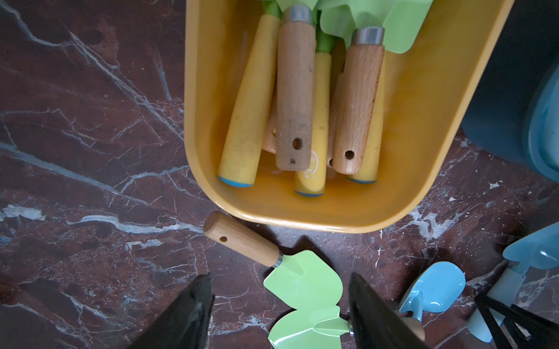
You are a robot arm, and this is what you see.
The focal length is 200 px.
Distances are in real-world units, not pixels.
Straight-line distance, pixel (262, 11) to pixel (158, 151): 14cm.
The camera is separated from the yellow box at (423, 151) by 14cm.
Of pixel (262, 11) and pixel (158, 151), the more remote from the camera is pixel (158, 151).
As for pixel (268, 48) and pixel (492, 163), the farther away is pixel (492, 163).
